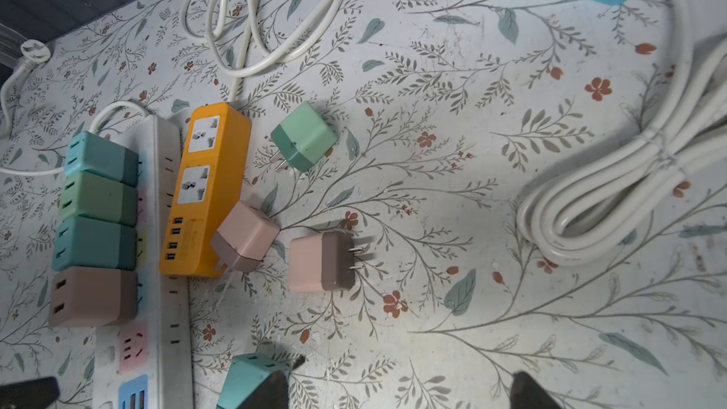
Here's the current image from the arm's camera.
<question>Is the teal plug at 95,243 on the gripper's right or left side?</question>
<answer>Easy: left.</answer>
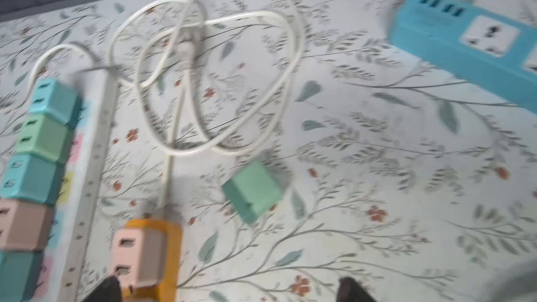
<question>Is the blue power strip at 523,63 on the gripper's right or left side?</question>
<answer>Easy: right.</answer>
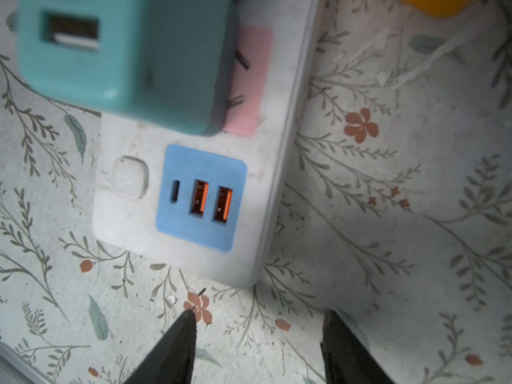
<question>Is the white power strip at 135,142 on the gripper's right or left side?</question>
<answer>Easy: left.</answer>
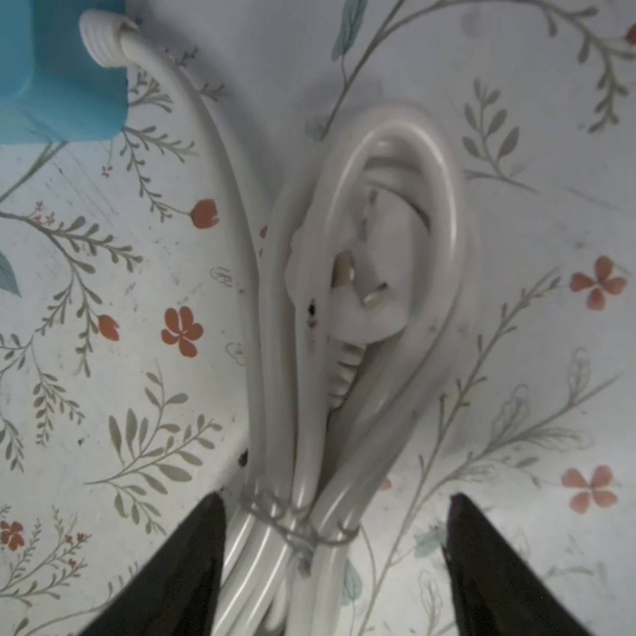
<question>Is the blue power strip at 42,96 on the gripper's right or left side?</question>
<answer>Easy: left.</answer>
